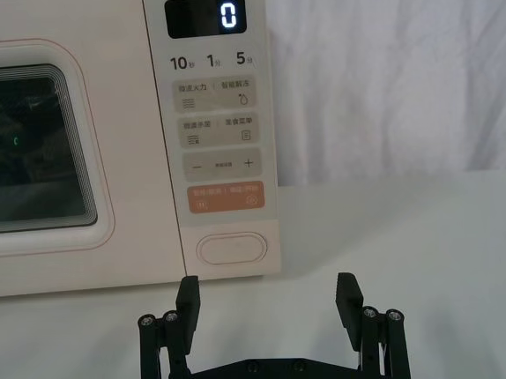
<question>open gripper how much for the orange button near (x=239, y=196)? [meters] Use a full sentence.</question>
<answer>From the image, the width of the orange button near (x=239, y=196) is estimated at 0.021 meters.</answer>
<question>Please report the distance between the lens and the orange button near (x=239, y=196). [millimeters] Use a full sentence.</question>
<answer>The depth of the orange button near (x=239, y=196) is 267 millimeters.</answer>
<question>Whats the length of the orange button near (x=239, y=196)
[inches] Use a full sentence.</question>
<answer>End to end, the orange button near (x=239, y=196) spans about 2.3 inches.</answer>
